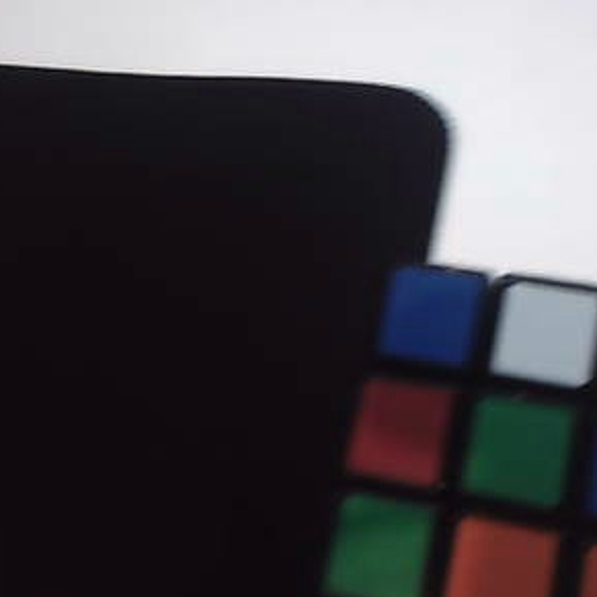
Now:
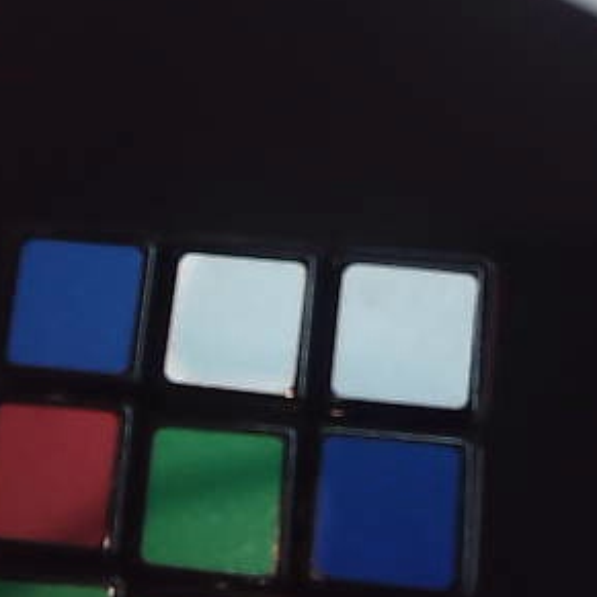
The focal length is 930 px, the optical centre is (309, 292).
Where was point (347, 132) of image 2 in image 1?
out of view
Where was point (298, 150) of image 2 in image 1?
out of view
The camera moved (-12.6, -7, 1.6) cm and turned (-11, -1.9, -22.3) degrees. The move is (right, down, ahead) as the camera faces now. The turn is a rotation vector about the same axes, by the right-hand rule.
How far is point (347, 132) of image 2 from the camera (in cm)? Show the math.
In image 1: out of view, so can't triangulate
Depth by eye ≈ 24.2 cm
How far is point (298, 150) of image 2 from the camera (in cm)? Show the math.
In image 1: out of view, so can't triangulate
Depth by eye ≈ 24.4 cm
